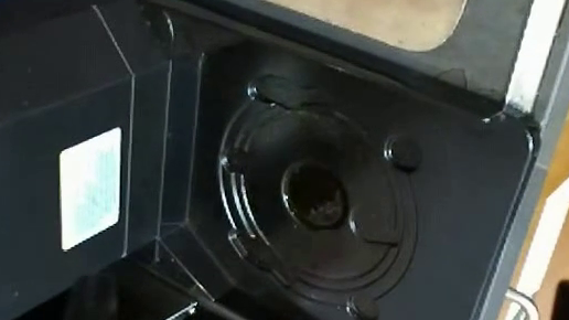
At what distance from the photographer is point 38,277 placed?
0.51 metres

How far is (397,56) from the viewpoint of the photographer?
48.5 cm

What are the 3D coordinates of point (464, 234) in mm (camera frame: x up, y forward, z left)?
(-45, 490, -105)

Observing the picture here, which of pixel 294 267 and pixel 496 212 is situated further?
pixel 294 267

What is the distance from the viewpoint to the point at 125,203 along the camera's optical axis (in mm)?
562

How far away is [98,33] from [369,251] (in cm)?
22.5

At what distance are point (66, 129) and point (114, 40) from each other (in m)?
0.07

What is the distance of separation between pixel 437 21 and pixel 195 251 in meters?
0.28

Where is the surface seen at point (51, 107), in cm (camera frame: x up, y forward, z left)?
(3.1, 46.4, 13.6)

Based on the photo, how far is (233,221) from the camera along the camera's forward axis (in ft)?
1.99

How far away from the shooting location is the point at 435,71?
475 millimetres

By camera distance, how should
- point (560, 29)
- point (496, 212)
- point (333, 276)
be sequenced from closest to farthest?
point (560, 29) < point (496, 212) < point (333, 276)

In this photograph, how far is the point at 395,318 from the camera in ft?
1.80

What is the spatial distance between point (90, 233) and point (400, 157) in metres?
0.21

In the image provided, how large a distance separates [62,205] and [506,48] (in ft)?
0.91

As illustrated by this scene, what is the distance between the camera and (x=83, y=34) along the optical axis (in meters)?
0.50

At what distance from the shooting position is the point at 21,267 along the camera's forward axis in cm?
49.3

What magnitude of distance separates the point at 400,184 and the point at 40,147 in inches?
8.55

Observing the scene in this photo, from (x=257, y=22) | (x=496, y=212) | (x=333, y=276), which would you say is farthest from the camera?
(x=333, y=276)

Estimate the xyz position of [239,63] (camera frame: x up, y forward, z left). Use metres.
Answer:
(0.064, 0.544, 0.031)

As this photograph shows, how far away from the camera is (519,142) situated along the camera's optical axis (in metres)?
0.45

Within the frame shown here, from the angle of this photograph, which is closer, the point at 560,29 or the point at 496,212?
the point at 560,29
